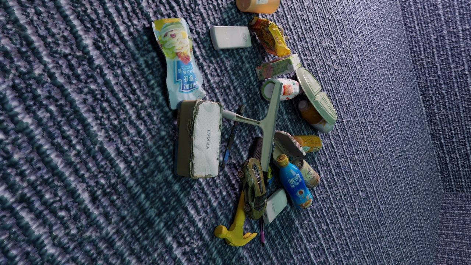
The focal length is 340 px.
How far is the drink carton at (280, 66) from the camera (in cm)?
97.2
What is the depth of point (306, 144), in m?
1.09
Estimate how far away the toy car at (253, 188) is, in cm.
84.9
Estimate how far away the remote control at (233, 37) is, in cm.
90.2
